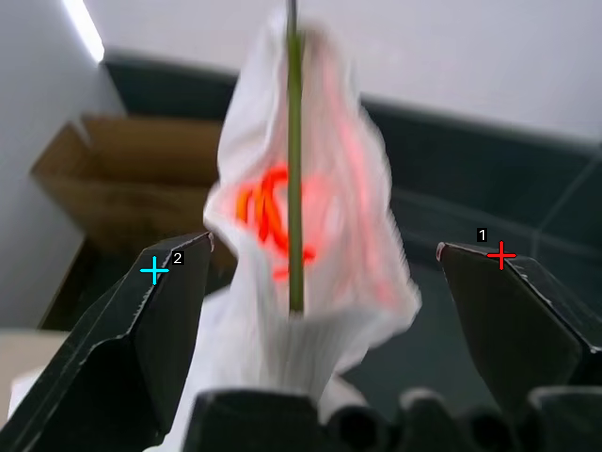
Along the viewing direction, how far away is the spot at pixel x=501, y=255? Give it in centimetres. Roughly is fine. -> 8
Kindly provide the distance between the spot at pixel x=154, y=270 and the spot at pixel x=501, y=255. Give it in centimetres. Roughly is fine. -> 7
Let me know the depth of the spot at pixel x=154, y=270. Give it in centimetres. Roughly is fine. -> 7
